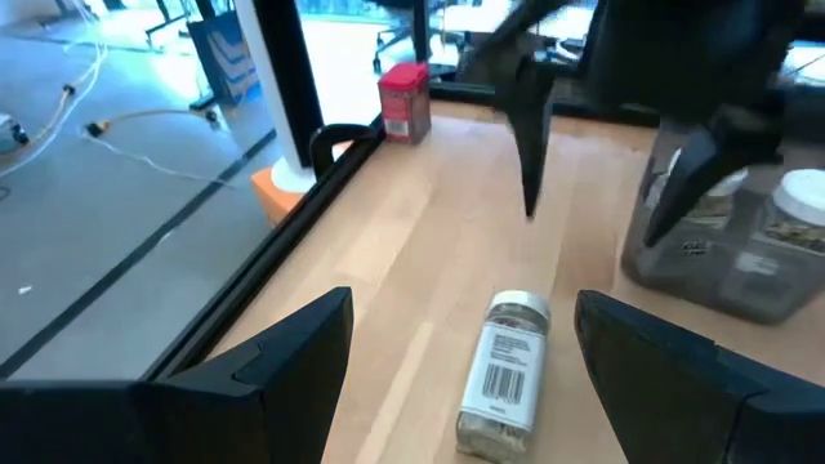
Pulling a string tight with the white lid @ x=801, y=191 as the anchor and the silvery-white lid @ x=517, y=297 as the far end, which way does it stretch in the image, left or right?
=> left
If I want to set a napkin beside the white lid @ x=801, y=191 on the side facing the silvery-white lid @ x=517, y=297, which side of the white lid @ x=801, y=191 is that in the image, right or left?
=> left
